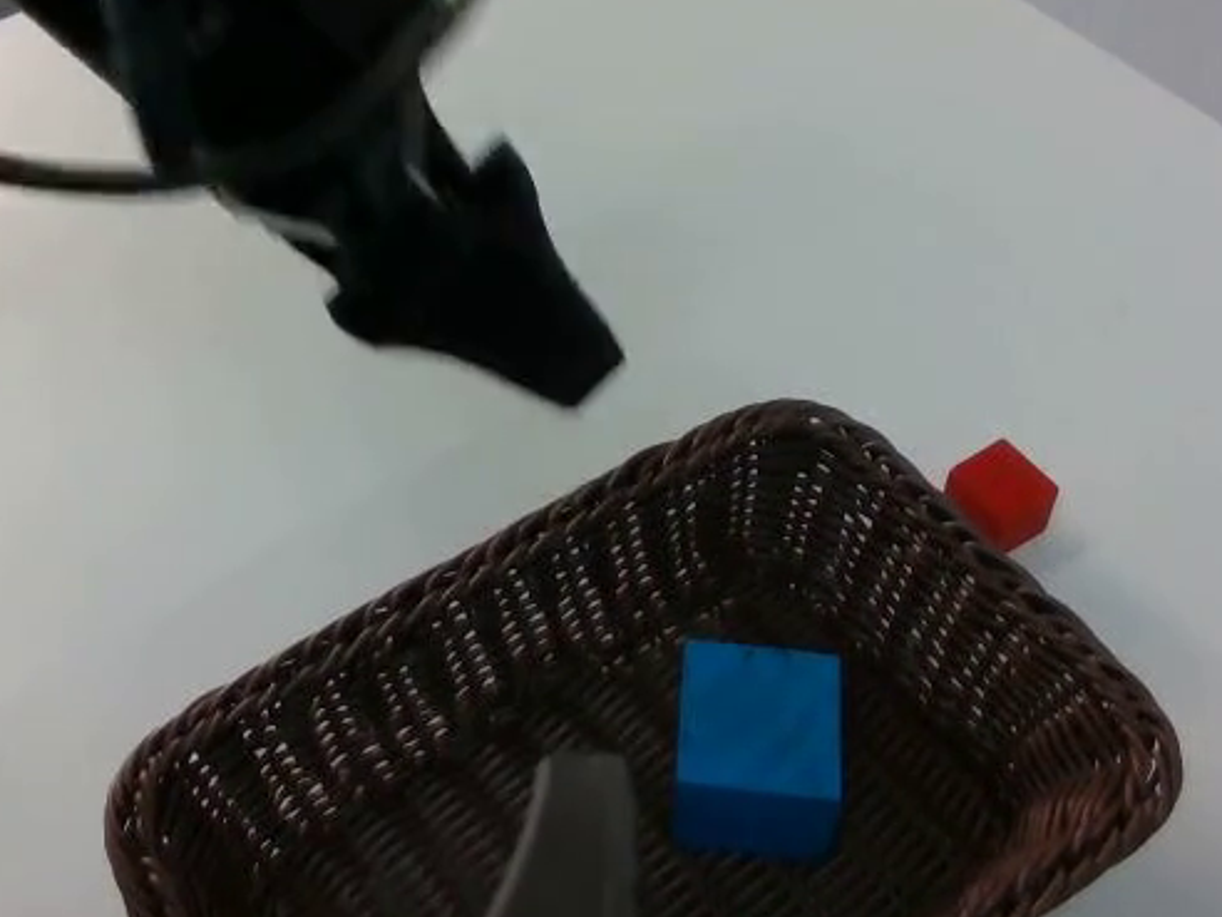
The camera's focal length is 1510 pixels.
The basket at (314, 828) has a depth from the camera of 510 mm.
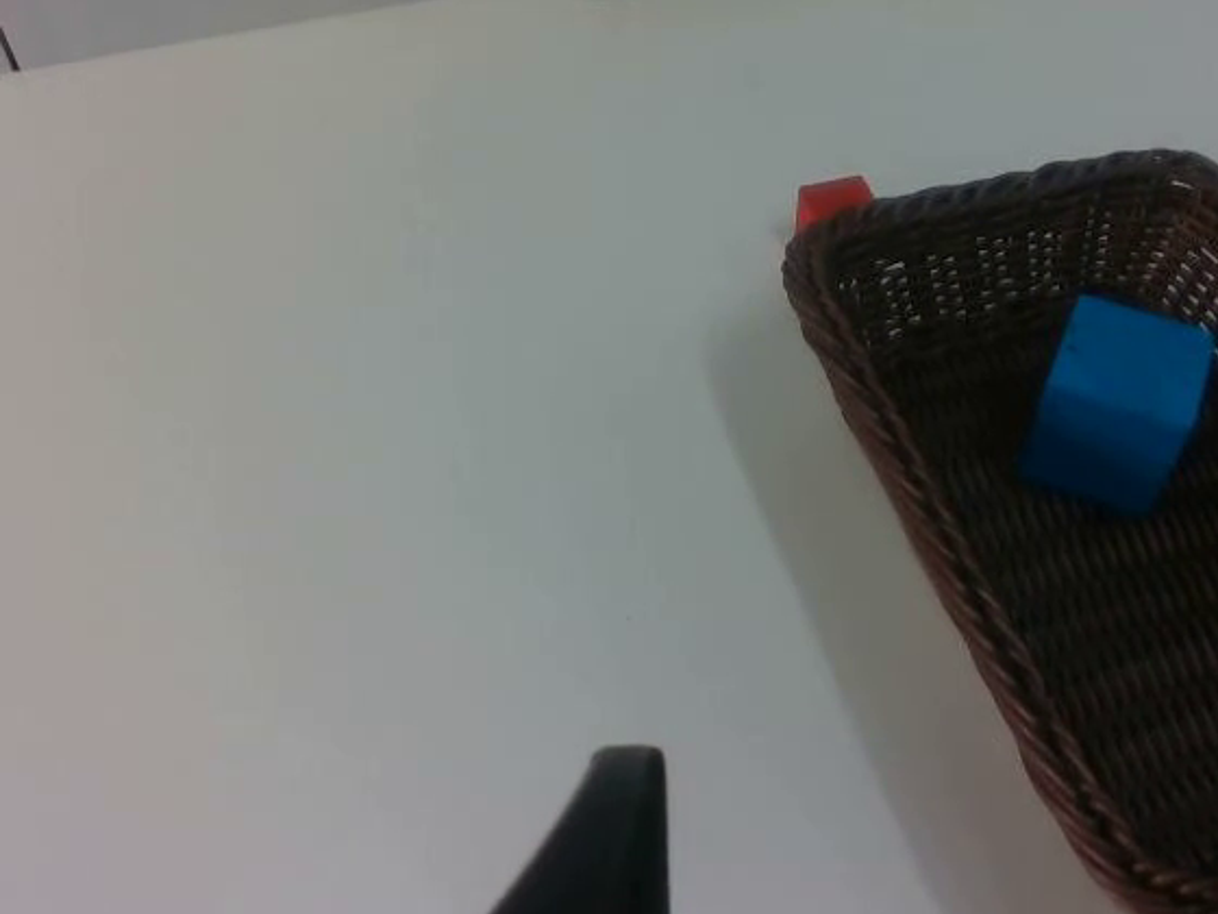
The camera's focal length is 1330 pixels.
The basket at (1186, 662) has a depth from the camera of 452 mm.
